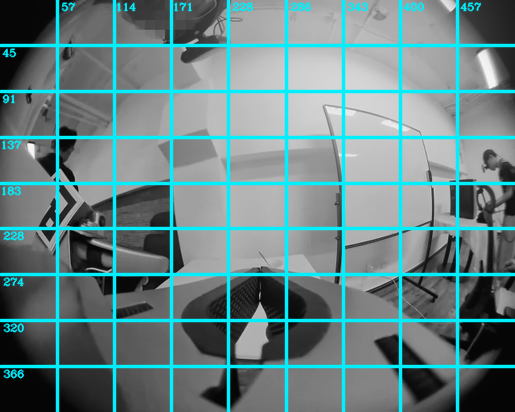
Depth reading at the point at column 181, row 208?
~801 mm.

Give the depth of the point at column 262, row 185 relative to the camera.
~940 mm.

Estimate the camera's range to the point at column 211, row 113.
~677 mm.

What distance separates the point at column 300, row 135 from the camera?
~769 mm.

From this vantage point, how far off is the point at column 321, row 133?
~760 mm.

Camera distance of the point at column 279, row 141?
~778 mm.

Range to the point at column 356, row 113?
~583 mm.

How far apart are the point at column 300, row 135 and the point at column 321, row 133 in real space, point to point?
~168 mm.

